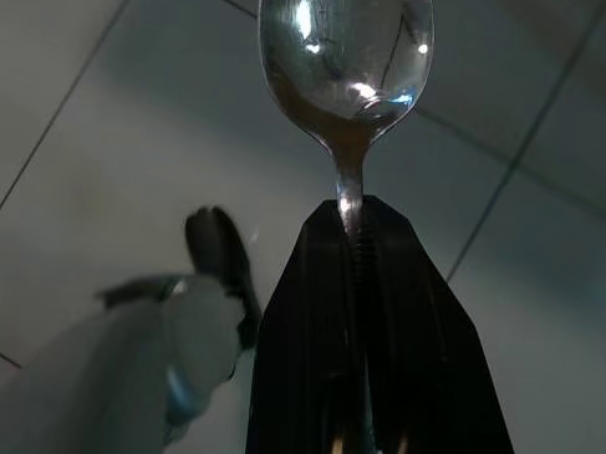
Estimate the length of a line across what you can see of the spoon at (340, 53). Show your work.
True span ~ 4.1 cm
Opposite edges: (260, 53), (432, 53)
Apparent span = 432 - 260 = 172 px
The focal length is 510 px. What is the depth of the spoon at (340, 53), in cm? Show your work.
Distance = focal length * true span / apparent span = 510 * 4.1 / 172 = 12.2 cm
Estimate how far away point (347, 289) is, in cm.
7.5
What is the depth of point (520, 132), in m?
0.678
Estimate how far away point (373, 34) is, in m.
0.116
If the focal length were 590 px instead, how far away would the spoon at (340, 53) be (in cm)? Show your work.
Distance = focal length * true span / apparent span = 590 * 4.1 / 172 = 14.1 cm
